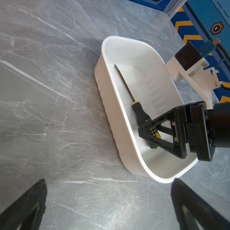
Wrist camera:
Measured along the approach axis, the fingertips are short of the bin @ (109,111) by fourteen centimetres.
